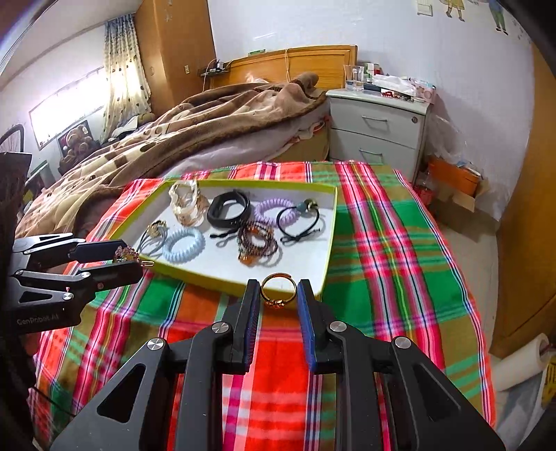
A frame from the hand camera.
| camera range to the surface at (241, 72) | 137.0 cm. |
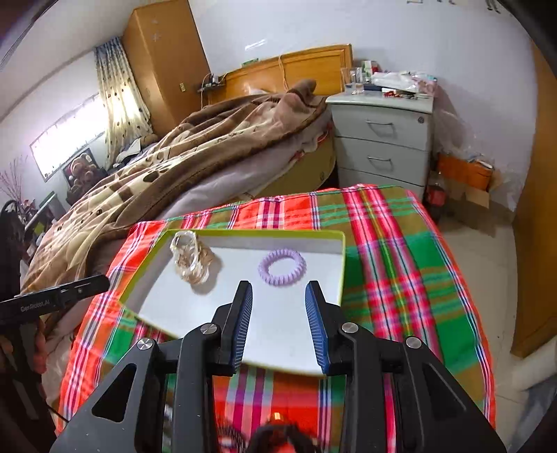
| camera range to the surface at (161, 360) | 6.1 cm. |
